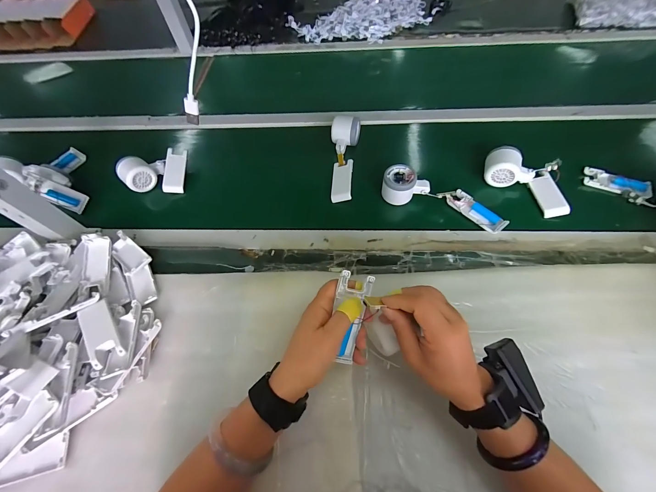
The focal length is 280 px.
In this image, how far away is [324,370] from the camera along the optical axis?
28.2 centimetres

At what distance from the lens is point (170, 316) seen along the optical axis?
0.44 meters

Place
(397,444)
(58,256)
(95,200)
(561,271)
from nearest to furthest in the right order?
1. (397,444)
2. (561,271)
3. (58,256)
4. (95,200)

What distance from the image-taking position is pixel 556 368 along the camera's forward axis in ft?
1.22

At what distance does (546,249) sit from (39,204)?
0.84 meters

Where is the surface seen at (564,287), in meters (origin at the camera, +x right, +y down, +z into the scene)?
(0.349, 0.061, 0.414)

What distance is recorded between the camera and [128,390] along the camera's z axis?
15.22 inches

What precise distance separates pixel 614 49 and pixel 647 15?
0.11m

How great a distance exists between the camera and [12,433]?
334mm

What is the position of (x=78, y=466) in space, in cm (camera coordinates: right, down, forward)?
(-30.7, 27.1, 34.5)

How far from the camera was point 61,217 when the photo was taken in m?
0.49

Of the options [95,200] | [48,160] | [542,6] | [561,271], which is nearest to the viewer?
[561,271]

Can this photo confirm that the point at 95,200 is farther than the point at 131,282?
Yes

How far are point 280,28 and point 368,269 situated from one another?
0.90 metres

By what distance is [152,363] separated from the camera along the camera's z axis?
0.41m

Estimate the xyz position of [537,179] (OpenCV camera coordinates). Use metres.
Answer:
(0.392, -0.125, 0.525)

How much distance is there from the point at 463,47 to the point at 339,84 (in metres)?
0.43

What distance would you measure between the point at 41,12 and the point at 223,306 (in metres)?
1.56

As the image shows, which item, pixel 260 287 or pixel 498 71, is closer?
pixel 260 287

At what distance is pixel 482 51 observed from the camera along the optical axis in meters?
0.91

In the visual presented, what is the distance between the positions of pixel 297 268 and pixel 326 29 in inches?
31.59

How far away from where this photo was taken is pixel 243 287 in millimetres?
453

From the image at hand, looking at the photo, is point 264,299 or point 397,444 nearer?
point 397,444
